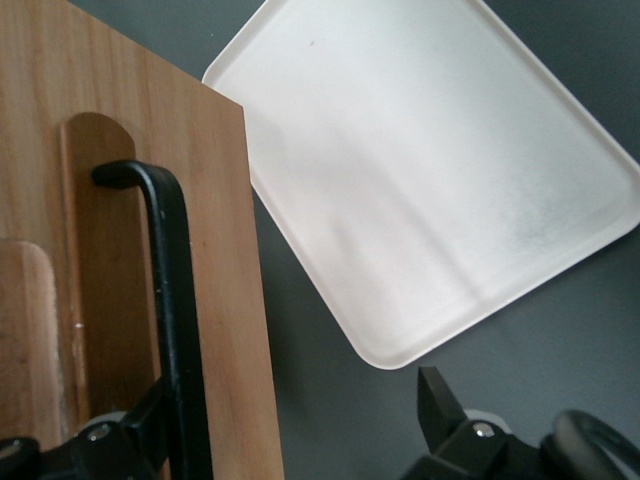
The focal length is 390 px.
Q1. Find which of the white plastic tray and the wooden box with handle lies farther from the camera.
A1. the white plastic tray

